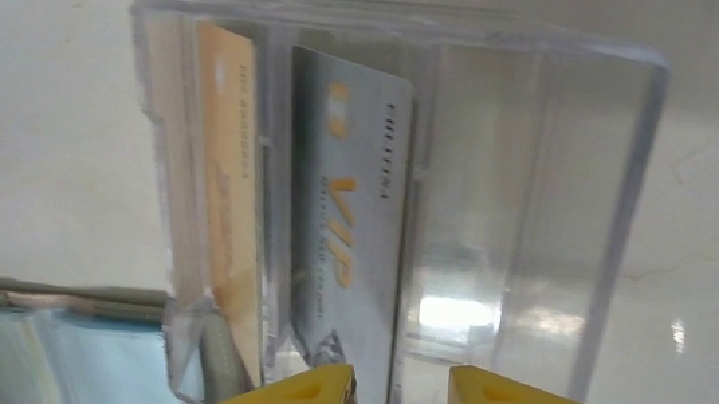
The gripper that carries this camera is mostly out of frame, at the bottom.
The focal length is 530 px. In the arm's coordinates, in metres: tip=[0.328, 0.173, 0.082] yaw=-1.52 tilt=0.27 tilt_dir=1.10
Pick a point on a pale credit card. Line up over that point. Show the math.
Pale credit card: pixel (353, 109)
Where the gripper would land: (455, 239)
Offset right in the picture ~ -0.018 m
Offset up in the picture ~ 0.045 m
Picture right, in the arm's axes = (cos(yaw), sin(yaw)) = (cos(-1.52), sin(-1.52)) = (0.051, -0.999)
Picture up, in the arm's axes = (-sin(yaw), cos(yaw)) = (0.999, 0.051)
Move = offset right * picture right + offset up * picture up = -0.018 * (0.051, -0.999) + 0.045 * (0.999, 0.051) = (0.044, 0.020) m
New position = tip + move = (0.328, 0.173) + (0.044, 0.020) = (0.372, 0.193) m
Length of the move = sqrt(0.044**2 + 0.020**2) = 0.048 m
Lined up already (within 0.02 m)? 0.048 >= 0.02, so no
